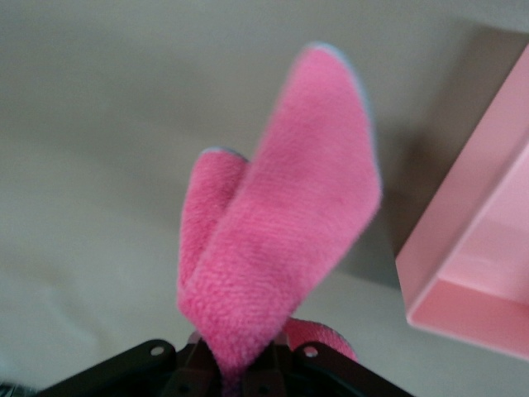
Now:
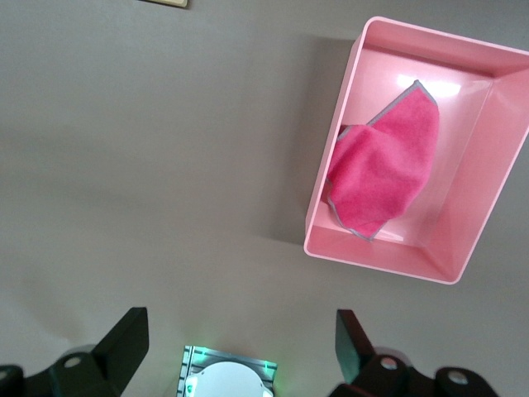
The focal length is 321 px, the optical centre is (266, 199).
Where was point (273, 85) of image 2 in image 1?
[396, 90]
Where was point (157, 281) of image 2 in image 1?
hidden
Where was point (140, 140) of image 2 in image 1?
[198, 144]
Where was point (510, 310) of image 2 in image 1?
out of view
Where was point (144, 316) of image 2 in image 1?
on the gripper
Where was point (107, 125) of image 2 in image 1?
[156, 120]
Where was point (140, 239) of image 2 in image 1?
hidden
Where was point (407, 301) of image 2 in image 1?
[493, 357]
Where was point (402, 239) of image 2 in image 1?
[510, 294]
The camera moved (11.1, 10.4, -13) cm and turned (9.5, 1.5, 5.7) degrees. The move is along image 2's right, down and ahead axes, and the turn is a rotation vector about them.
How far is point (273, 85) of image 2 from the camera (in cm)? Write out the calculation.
In image 1: (396, 90)
Lens distortion: small
Corrected for the turn = (396, 90) rotated by (-9.5, -1.5, -5.7) degrees = (373, 136)
Disparity in x = 373 - 273 = 100 px
Pixels from centre = 373 - 266 = 107 px
Depth = (focal length * move right - pixels from centre * move ahead) / disparity = (321 * 11.1 - 107 * (-13)) / 100 = (3563.1 - (-1391)) / 100 = 4954.1 / 100 = 49.5 cm
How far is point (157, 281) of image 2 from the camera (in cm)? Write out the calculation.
In image 1: hidden, so can't triangulate
Depth ≈ 60.4 cm
